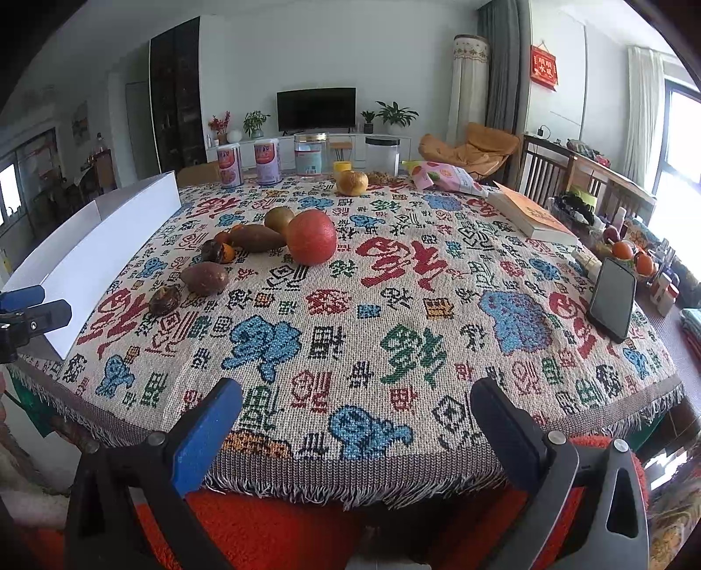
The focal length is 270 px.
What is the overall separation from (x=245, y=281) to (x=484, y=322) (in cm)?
28.1

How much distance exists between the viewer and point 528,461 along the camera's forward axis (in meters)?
0.057

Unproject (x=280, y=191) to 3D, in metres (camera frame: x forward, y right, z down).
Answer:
(0.583, -0.174, -0.261)

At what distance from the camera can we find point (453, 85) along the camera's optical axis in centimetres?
200.8

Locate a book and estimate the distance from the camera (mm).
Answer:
(532, 217), 429 mm

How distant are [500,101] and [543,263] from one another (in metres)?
2.598

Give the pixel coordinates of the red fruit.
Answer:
[311, 237]

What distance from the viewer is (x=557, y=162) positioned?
142.4cm

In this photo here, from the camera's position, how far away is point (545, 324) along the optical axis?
25.6cm

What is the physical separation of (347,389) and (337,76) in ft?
10.499

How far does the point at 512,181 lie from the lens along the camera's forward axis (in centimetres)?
204.0

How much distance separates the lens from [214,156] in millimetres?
2582

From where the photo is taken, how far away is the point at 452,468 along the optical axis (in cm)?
15.8

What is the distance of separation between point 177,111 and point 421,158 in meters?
3.075

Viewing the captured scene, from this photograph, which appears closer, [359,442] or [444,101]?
[359,442]

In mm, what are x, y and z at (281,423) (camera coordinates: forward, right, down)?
(182, -54, 90)

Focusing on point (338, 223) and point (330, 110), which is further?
point (330, 110)

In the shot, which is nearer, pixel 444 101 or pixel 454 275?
pixel 454 275

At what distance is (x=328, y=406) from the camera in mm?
195

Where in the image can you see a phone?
[614,292]
